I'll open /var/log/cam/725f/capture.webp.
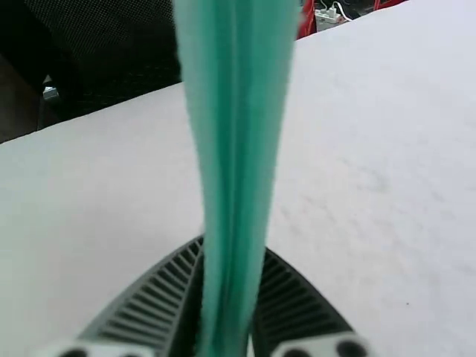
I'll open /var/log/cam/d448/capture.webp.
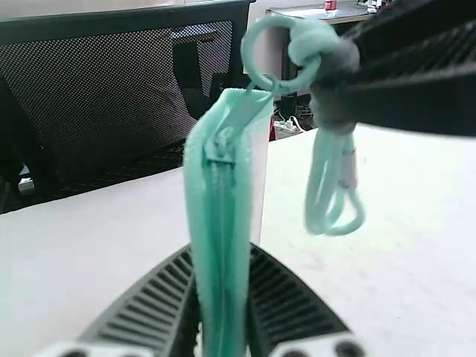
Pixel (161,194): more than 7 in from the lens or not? Yep.
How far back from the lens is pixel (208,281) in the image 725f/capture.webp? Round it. Roughly 4 in from the viewpoint.
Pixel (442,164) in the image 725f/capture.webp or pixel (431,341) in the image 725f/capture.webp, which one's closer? That's pixel (431,341) in the image 725f/capture.webp.
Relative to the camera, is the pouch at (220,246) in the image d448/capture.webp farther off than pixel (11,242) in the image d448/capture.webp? Nope.
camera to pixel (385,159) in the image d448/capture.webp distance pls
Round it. Approximately 18 in.
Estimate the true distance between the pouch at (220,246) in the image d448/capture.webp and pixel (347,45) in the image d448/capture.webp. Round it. My estimate is 3 in.
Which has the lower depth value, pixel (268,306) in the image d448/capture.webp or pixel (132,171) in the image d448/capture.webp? Pixel (268,306) in the image d448/capture.webp, I think.
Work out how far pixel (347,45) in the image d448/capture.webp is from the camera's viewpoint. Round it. It's about 4 in away.
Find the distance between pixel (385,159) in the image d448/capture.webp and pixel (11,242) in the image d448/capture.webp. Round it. It comes to 19 in.
